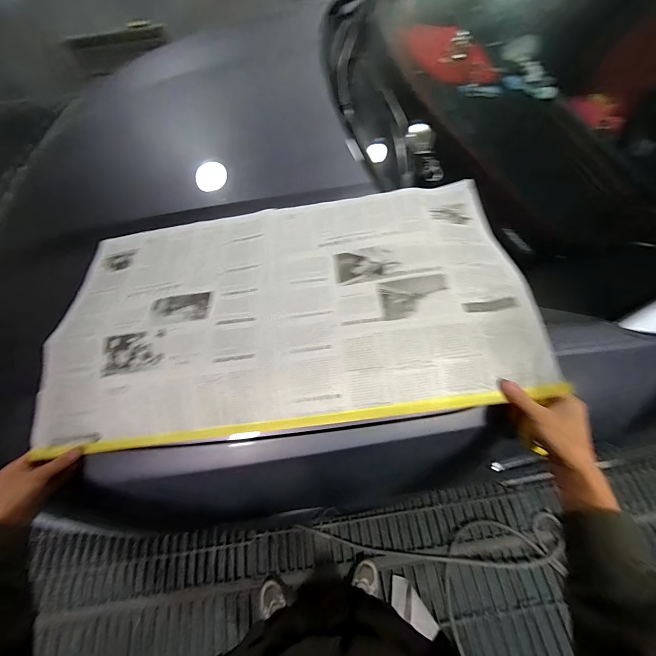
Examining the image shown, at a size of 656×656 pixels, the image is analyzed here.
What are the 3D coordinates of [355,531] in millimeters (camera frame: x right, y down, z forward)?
(106, 784, 1275)

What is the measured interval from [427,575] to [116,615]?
3.550ft

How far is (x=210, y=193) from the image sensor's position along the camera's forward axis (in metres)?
2.052

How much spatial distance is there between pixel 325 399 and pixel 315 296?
16.6 cm

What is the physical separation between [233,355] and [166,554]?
1.166 m

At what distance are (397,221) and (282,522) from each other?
1.180m

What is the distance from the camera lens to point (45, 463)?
471 mm

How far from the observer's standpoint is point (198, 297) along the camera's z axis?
56.7 cm

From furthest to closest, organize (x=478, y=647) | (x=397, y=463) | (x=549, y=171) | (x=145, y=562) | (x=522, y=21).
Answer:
1. (x=522, y=21)
2. (x=145, y=562)
3. (x=478, y=647)
4. (x=549, y=171)
5. (x=397, y=463)

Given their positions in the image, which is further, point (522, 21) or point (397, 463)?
point (522, 21)

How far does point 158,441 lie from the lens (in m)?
0.509

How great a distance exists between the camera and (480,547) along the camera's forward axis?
4.030 ft

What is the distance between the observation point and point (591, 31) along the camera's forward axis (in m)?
1.288

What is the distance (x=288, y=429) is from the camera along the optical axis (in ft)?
1.612

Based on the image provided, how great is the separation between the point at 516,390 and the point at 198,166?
2.081 m

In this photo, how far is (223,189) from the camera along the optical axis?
2.105m

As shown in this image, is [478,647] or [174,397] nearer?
[174,397]

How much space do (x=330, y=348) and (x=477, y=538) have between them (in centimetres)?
120.5

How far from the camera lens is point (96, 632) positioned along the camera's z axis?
110.0cm

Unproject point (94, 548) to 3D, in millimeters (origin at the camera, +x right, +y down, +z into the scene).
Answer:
(-890, 839, 1257)

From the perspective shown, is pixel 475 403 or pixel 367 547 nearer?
pixel 475 403

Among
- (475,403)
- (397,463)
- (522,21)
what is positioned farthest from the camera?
(522,21)

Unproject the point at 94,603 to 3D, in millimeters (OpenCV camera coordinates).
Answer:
(-804, 952, 1141)
